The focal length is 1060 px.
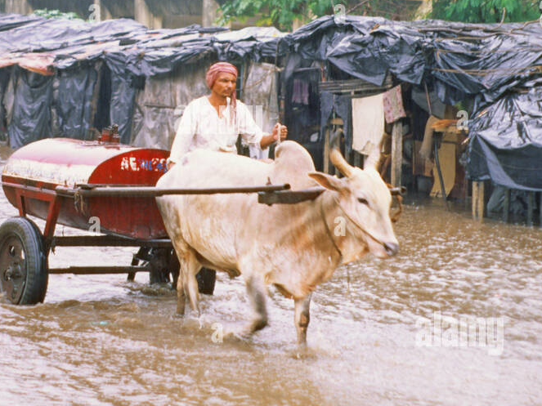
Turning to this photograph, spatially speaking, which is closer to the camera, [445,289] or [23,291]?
[23,291]

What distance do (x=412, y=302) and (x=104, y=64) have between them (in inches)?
648

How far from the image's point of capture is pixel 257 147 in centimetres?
812

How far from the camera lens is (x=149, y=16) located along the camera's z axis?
3666cm

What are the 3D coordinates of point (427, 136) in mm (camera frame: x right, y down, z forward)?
(2625, -1113, 17888)

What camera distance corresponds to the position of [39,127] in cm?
2617

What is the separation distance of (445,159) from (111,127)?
10013 mm

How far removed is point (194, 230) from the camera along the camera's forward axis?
7.53m

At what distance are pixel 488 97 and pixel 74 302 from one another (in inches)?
342

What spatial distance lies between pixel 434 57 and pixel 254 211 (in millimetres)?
10049

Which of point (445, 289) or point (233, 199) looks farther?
point (445, 289)

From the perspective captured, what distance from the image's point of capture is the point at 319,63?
60.6 ft

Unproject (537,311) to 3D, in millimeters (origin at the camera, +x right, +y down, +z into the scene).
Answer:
(2227, 907, 9050)

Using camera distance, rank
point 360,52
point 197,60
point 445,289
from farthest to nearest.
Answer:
point 197,60 → point 360,52 → point 445,289

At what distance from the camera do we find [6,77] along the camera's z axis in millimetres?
28205

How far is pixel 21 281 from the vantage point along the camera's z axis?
834cm

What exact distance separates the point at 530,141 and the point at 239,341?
7.93 metres

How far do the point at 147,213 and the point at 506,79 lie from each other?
332 inches

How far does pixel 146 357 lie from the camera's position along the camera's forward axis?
7.03m

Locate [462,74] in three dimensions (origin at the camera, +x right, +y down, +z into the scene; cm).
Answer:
(286, -193, 1600)

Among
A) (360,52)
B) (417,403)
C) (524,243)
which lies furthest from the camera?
(360,52)

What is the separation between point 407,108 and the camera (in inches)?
714

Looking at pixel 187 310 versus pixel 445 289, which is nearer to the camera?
pixel 187 310
